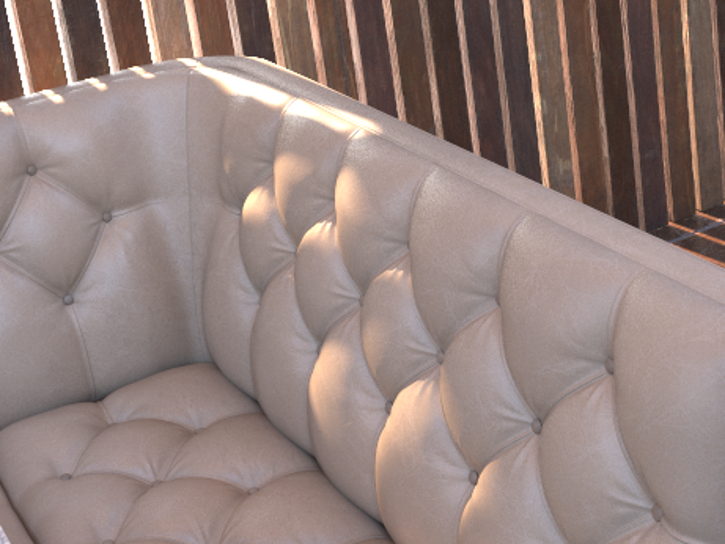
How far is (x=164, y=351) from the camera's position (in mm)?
2820

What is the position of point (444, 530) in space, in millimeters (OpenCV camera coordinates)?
(114, 365, 2084)

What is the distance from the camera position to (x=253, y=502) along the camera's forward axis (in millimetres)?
2370

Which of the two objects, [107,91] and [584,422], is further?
[107,91]

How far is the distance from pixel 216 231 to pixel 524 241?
3.21 ft

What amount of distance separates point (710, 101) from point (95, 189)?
1816 millimetres

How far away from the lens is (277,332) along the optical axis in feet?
8.17

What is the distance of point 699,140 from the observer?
380 cm

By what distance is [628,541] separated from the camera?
5.69 ft

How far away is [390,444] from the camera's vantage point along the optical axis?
85.1 inches

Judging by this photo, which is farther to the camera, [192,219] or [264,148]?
[192,219]

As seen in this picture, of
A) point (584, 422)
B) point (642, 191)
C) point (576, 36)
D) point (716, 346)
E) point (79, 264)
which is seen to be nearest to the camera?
point (716, 346)

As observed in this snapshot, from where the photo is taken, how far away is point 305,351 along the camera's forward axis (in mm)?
2459

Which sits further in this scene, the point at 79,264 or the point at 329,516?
the point at 79,264

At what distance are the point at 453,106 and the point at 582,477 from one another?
1.73 metres

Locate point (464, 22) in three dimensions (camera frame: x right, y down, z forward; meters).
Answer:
(0.25, -0.60, 3.32)

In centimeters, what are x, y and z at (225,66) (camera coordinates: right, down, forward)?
(-28, -41, 278)

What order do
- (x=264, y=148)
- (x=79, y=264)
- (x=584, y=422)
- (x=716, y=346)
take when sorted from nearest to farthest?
(x=716, y=346) < (x=584, y=422) < (x=264, y=148) < (x=79, y=264)

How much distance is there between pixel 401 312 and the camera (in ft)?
7.02

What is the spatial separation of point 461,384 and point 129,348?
0.99 m

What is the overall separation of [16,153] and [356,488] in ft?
3.09

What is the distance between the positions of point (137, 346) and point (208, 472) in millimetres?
393

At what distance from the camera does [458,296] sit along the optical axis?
6.59ft
